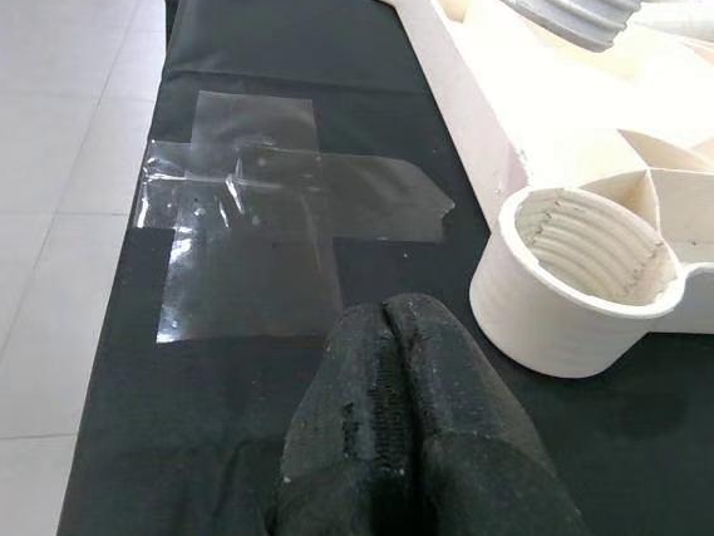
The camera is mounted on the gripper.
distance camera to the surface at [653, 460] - 17.2 cm
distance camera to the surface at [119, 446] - 14.6 cm
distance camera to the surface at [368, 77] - 31.7 cm
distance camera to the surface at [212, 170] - 23.6 cm
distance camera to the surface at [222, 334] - 17.7 cm
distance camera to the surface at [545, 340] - 17.1 cm
